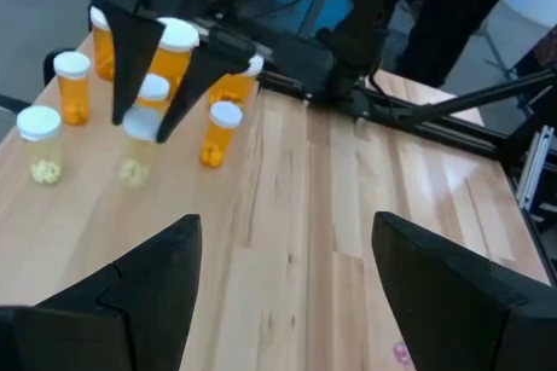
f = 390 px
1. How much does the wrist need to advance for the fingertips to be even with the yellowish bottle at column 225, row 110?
roughly 21.9 cm
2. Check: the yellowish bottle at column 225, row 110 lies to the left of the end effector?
yes
